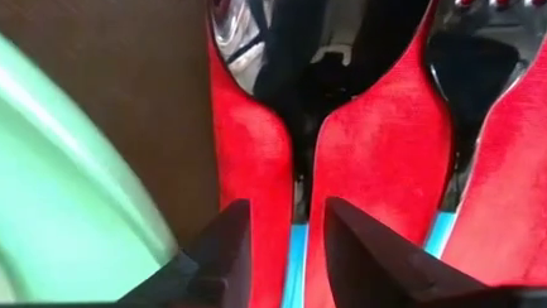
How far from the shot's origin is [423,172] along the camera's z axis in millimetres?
111

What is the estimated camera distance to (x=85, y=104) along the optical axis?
104mm

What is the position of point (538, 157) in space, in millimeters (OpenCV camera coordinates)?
(68, 1, 109)

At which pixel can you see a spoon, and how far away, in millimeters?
(321, 29), 88 millimeters

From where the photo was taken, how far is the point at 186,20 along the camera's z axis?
0.093 m

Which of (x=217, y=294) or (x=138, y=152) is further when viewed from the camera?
(x=138, y=152)

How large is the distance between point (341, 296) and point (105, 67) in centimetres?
7.7

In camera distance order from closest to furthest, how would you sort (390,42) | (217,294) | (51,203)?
1. (217,294)
2. (390,42)
3. (51,203)

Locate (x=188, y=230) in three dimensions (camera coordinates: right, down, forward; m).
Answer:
(-0.027, 0.024, 0.129)

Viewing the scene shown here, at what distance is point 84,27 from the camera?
0.303 feet

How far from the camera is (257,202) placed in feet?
0.374

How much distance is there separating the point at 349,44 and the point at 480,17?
0.093 ft

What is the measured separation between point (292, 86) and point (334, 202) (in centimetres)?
3.0

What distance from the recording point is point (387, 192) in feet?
0.373

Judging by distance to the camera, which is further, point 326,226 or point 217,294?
point 326,226

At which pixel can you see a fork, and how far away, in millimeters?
(492, 15), 89 millimeters

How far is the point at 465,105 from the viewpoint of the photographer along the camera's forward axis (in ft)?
0.331

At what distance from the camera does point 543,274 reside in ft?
0.423
